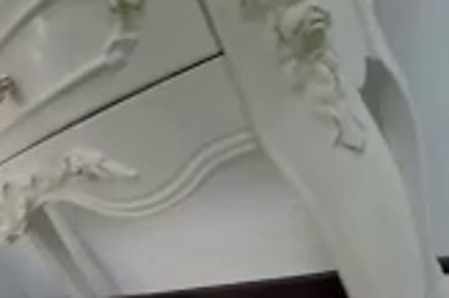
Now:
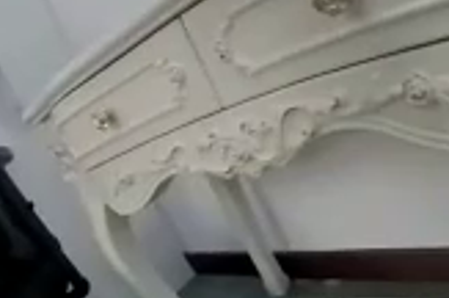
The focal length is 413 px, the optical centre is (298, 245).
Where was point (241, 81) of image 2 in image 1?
out of view
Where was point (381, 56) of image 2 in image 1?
[50, 135]
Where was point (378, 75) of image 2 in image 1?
[52, 153]
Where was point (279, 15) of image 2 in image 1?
out of view
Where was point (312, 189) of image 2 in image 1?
[128, 234]
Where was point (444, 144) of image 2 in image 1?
[117, 211]
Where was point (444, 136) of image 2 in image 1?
[114, 204]
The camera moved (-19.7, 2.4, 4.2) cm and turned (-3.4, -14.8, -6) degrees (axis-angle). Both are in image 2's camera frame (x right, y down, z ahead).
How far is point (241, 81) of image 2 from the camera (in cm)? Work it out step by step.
Same point in image 1: out of view, so can't triangulate
Estimated depth ≈ 45.6 cm
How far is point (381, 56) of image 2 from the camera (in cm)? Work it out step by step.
Same point in image 1: (50, 135)
Lens distortion: too large to triangulate
Estimated depth ≈ 34.6 cm
